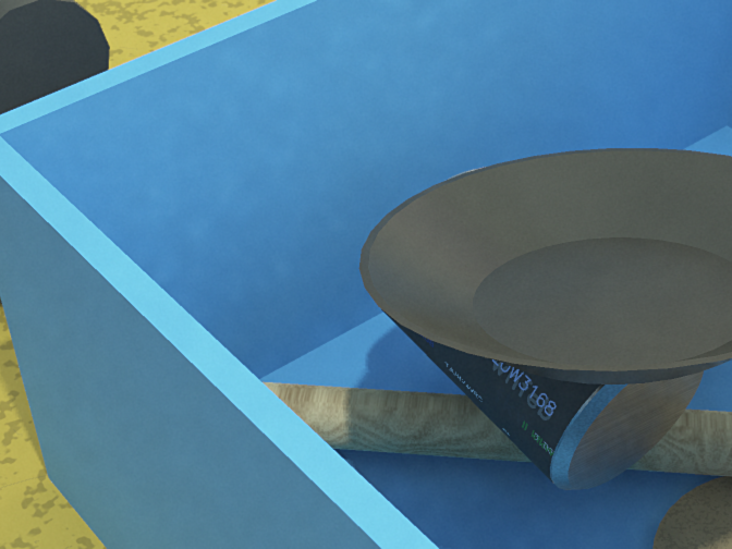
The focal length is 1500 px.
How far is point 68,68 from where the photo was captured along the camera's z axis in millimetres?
630

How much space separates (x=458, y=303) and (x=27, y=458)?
21.9cm

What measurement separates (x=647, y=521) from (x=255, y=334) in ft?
0.58

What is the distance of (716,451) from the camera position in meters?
0.57

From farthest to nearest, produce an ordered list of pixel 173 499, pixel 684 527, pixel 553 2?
pixel 553 2
pixel 684 527
pixel 173 499

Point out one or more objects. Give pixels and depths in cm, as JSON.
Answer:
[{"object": "plate", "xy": [602, 263], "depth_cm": 52.0}]

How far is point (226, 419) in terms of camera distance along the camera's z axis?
0.41 meters

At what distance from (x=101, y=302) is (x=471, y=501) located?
0.20 metres

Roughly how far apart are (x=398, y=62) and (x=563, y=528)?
194mm

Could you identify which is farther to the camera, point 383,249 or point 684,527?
point 684,527

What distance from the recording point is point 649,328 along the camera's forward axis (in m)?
0.48

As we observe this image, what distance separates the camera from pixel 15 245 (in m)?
0.50

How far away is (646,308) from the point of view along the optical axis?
1.600ft

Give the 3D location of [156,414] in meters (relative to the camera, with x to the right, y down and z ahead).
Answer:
(-0.064, 0.043, 0.454)

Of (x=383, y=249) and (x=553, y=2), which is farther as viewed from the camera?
(x=553, y=2)

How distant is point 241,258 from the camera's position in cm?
60.1

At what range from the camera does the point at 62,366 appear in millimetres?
518

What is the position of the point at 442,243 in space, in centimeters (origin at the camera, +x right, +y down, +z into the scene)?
(2.7, -1.1, 52.5)
